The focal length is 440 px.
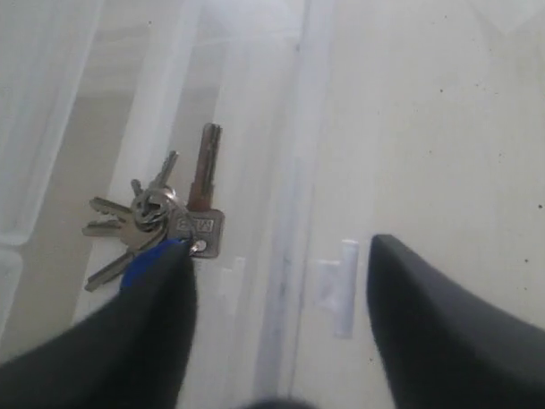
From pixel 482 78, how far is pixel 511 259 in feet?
0.32

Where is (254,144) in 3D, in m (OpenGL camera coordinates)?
(-0.012, 0.040, -0.292)

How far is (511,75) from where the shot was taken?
232 millimetres

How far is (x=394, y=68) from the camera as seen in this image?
10.42 inches

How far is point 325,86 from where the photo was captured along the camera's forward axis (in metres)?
0.28

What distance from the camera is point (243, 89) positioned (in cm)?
30.4

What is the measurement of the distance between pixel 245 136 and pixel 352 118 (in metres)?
0.07

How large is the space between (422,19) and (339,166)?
4.09 inches

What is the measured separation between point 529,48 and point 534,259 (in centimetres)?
11.1

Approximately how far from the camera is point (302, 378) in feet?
0.78

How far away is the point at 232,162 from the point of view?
296 mm

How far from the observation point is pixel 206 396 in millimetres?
259

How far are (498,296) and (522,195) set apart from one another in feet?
0.17

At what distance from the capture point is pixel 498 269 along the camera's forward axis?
0.21 m

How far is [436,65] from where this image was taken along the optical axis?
25.3 centimetres

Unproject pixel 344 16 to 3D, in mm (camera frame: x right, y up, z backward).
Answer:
(48, 127, -292)

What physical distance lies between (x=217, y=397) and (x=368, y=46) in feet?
0.75

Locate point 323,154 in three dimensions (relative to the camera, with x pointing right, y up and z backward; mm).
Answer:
(31, 31, -270)
